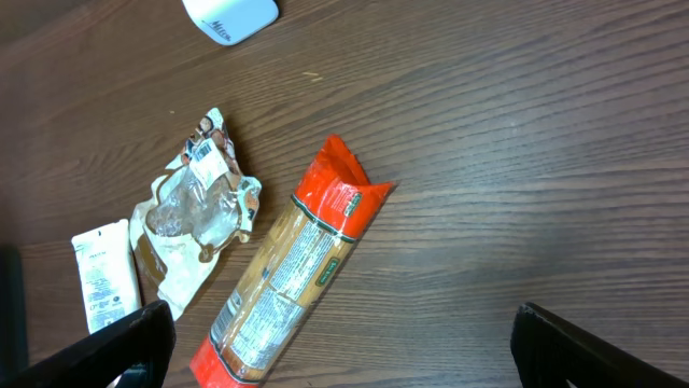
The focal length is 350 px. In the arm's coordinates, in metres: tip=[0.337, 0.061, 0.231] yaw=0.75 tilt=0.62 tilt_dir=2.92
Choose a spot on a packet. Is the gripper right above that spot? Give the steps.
Packet: at (197, 213)
Going straight down, the gripper lands at: (440, 248)
Error right in the image ≈ -0.267 m
Error up in the image ≈ 0.032 m
Image right, in the arm's axes = (cos(yaw), sin(yaw)) = (cos(0.75), sin(0.75)) = (0.732, 0.682)
Image up, in the arm's axes = (-sin(yaw), cos(yaw)) = (-0.682, 0.732)
Move = error right × image right + error up × image up = -0.267 × (0.732, 0.682) + 0.032 × (-0.682, 0.732) = (-0.217, -0.159) m
Target = tip + move = (0.337, 0.061) + (-0.217, -0.159) = (0.120, -0.098) m
Distance to move = √((-0.217)² + (-0.159)²) = 0.269 m
Lined up (within 0.02 m)? 0.269 ≥ 0.02, so no
